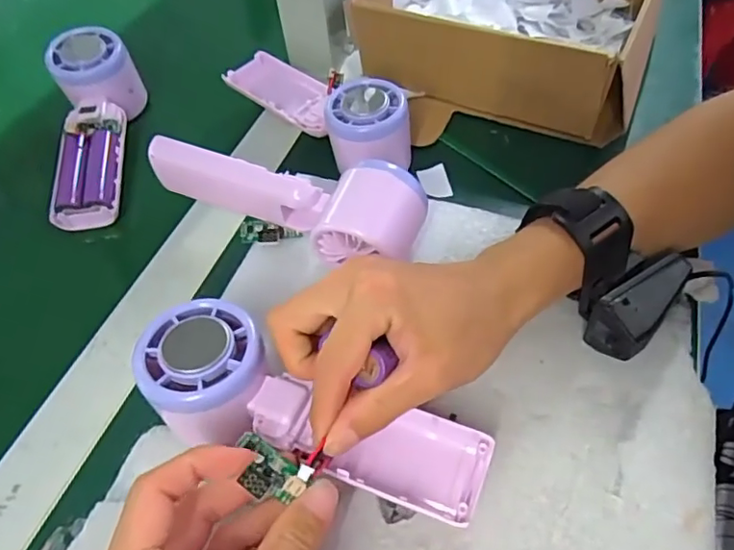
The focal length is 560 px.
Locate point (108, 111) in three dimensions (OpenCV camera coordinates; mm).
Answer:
(-192, -122, 438)

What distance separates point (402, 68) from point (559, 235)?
0.231m

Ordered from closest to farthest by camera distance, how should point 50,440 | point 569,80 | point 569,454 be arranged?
point 569,454
point 50,440
point 569,80

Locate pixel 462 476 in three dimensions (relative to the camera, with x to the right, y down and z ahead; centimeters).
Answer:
(4.3, 9.1, 25.3)

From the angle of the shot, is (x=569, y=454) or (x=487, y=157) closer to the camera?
(x=569, y=454)

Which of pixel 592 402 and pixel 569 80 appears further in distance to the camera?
pixel 569 80

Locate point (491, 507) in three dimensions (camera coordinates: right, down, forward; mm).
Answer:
(59, 110, 262)

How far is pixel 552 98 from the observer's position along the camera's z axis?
0.403 metres

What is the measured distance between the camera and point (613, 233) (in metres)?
0.290

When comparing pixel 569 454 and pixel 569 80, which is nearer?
pixel 569 454

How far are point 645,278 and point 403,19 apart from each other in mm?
253

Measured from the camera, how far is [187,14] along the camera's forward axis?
0.603 metres

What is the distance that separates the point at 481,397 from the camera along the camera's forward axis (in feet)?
0.975

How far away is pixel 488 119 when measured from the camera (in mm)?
443

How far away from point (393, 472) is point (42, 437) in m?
0.188

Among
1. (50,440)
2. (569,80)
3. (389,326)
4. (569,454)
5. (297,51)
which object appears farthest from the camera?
(297,51)

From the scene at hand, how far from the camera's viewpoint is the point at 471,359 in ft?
0.833

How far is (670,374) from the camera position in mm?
292

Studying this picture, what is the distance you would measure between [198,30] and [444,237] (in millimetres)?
418

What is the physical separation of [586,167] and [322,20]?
237mm

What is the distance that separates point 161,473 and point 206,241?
0.190 m

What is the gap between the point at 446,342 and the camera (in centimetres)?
25.1

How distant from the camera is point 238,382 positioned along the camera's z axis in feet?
0.845
